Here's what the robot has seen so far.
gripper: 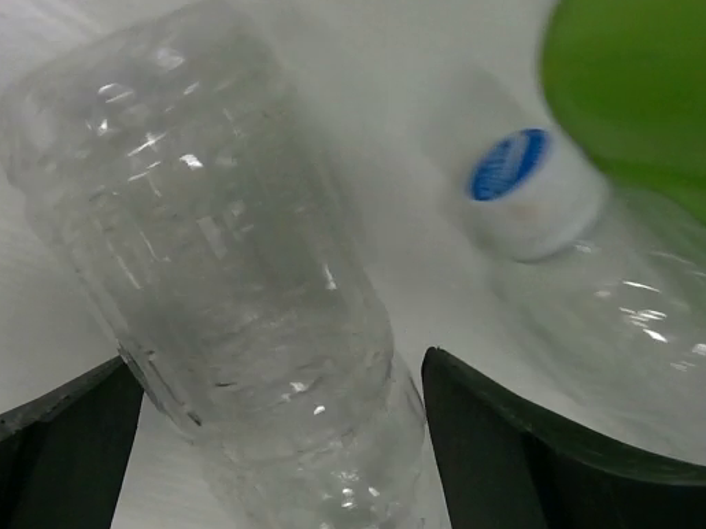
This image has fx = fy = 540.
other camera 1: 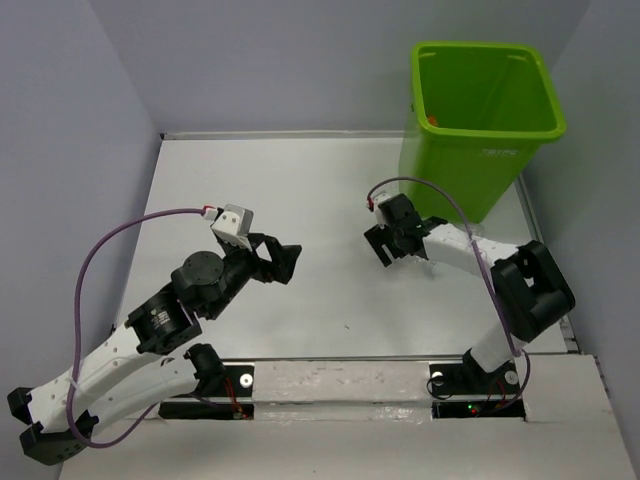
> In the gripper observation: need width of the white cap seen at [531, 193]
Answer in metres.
Approx. 0.035 m.
